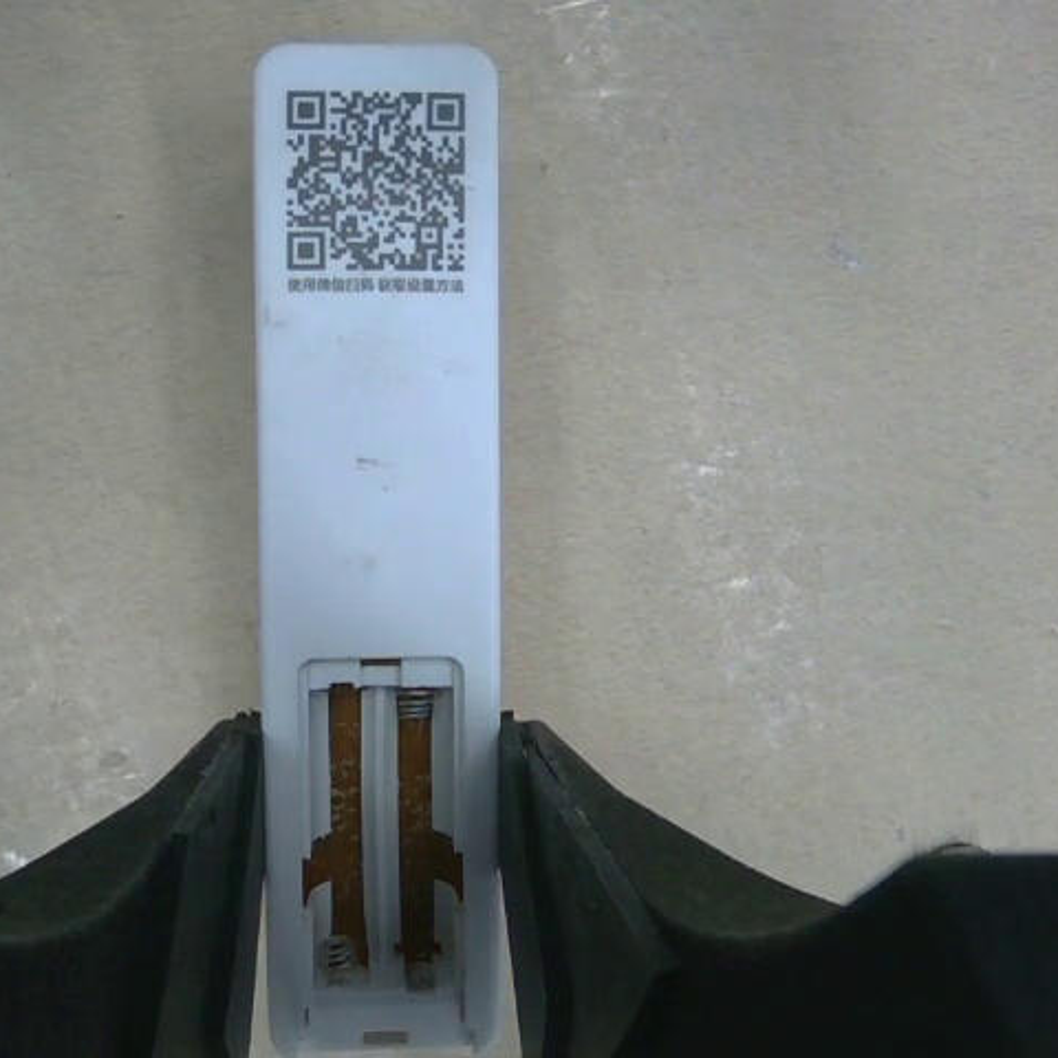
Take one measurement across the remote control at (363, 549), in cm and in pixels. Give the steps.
Actual size: about 3.3 cm
Edges: (259, 550), (499, 548)
Apparent size = sqrt((499 - 259)^2 + (550 - 548)^2) = 240 px
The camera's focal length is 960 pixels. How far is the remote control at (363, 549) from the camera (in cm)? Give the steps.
Depth = focal length * actual size / apparent size = 960 * 3.3 / 240 = 13.2 cm
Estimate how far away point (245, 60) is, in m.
0.168
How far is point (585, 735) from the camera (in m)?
0.188
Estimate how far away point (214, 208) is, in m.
0.170
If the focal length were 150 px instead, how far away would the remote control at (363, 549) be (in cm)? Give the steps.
Depth = focal length * actual size / apparent size = 150 * 3.3 / 240 = 2.1 cm
